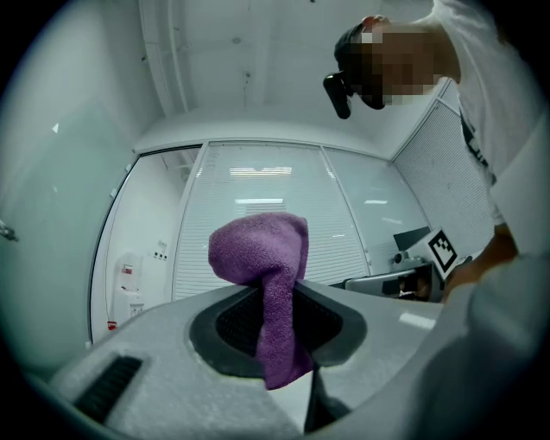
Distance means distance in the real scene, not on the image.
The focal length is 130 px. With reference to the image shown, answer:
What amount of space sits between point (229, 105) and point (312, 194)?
205.7cm

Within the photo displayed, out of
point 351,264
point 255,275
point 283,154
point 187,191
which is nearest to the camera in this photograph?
point 255,275

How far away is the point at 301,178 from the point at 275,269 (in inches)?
42.45

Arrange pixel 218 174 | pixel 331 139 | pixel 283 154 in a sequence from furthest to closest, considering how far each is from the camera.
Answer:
pixel 331 139 > pixel 283 154 > pixel 218 174

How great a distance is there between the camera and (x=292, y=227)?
4.67 inches

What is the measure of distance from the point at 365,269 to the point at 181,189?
3132mm

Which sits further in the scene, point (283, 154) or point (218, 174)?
point (283, 154)

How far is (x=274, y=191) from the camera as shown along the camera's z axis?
3.198ft

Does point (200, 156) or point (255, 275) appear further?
point (200, 156)

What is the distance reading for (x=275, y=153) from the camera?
1204 millimetres

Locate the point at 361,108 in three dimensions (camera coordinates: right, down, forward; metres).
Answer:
(1.593, -2.052, 1.678)

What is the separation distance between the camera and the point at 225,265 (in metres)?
0.102

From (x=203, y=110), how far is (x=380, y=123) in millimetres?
2920

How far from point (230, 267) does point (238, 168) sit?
1.096 meters

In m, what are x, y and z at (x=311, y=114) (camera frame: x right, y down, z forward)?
(0.601, -1.748, 1.762)

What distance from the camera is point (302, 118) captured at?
1.633 m

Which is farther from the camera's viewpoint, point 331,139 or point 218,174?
point 331,139

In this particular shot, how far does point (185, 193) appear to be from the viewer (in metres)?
0.857

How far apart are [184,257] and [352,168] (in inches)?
67.18

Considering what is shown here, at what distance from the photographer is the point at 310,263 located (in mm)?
750

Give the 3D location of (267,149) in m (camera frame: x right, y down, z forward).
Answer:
(-0.079, -0.706, 1.216)

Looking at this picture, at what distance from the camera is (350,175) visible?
1.180 metres

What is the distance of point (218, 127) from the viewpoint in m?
1.305
